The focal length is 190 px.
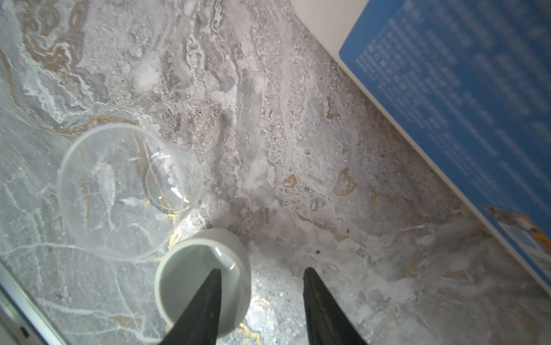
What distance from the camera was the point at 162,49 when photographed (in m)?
0.121

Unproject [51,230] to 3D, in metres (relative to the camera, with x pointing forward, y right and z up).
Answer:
(0.129, -0.141, -0.039)

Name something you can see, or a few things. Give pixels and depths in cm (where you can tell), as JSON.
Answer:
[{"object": "cup", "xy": [178, 284]}, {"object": "table", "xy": [184, 230], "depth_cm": 12.5}]

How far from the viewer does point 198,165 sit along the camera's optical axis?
0.123 meters

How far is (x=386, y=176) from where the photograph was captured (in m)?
0.119

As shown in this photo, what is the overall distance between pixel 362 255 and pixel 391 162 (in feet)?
0.188

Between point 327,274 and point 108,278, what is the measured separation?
5.68 inches

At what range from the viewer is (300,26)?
11.7 cm

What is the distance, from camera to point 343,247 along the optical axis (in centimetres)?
12.2

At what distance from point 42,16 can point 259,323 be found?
23.3 cm

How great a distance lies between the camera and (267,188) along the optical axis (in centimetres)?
12.2

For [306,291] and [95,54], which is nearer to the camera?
[306,291]

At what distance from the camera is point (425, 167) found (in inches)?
4.63

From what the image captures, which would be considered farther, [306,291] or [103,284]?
[103,284]

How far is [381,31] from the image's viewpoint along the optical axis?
70 millimetres

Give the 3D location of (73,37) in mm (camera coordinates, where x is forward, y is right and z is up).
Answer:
(123, -121, 79)

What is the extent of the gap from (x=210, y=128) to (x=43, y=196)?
0.121 meters

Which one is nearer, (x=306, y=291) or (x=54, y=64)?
(x=306, y=291)
